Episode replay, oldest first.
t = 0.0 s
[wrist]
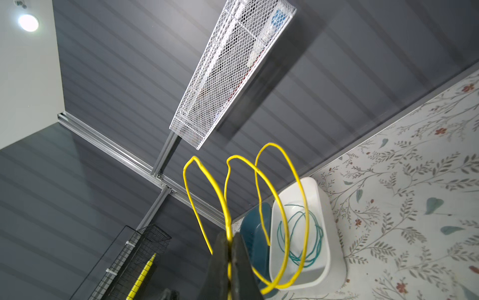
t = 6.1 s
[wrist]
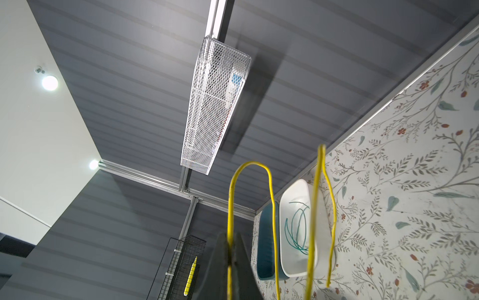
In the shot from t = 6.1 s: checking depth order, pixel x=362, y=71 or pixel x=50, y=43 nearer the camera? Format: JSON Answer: {"result": "pixel x=362, y=71"}
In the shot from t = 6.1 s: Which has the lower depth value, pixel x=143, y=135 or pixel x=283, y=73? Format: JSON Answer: {"result": "pixel x=283, y=73"}
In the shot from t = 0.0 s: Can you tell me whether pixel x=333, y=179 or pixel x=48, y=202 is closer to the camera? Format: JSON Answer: {"result": "pixel x=333, y=179"}
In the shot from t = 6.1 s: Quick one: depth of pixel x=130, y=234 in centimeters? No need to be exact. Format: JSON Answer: {"result_cm": 81}
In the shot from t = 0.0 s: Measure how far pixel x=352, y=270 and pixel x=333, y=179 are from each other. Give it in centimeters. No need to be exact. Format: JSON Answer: {"result_cm": 21}
